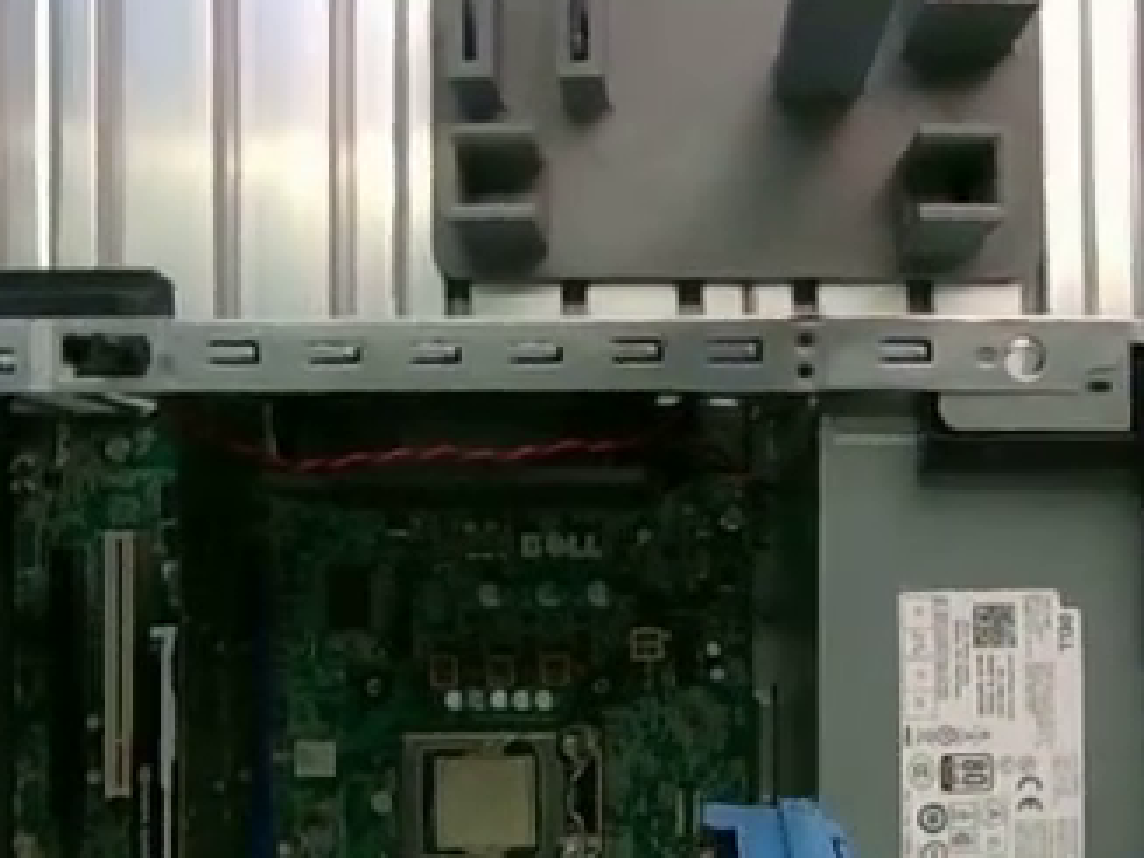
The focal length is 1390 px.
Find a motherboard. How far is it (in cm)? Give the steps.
Pixel: (390, 719)
Endpoints: (15, 782), (756, 791)
Span in pixels = √((756 - 15)² + (791 - 782)²) = 741 px
True span ≈ 24.4 cm
Depth = focal length × true span / span in pixels = 1390 × 24.4 / 741 = 45.8 cm
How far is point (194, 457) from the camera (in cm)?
39.6
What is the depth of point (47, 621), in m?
0.451
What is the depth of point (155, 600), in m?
0.446
